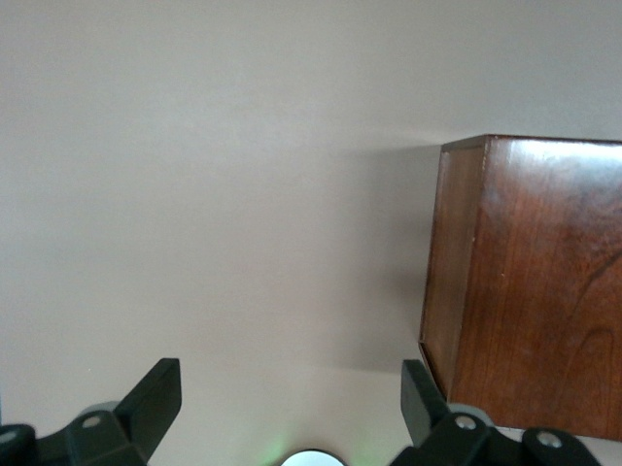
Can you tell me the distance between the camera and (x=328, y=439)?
0.72 m

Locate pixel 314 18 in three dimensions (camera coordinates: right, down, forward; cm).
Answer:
(0.1, -34.1, 58.5)

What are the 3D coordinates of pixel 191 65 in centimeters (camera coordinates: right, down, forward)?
(-20.1, -28.3, 61.6)

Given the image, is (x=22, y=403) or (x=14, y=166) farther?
(x=22, y=403)

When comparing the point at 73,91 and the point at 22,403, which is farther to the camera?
the point at 22,403

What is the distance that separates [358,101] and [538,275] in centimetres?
36.6

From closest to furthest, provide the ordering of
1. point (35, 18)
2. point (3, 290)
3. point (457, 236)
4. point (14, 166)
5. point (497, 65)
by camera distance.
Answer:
1. point (457, 236)
2. point (497, 65)
3. point (35, 18)
4. point (14, 166)
5. point (3, 290)

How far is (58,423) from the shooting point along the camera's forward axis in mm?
775

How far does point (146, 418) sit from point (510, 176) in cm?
40.2

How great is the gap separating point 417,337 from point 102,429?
2.048ft

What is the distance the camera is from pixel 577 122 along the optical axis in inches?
22.59

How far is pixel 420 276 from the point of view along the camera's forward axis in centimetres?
64.2

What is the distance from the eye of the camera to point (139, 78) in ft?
2.06

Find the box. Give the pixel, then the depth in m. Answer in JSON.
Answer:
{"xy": [529, 282], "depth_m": 0.415}

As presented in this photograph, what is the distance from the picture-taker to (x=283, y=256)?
66.1 cm

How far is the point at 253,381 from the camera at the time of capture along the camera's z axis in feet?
2.34

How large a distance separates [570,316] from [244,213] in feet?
1.60

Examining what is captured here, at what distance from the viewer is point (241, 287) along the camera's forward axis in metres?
0.68
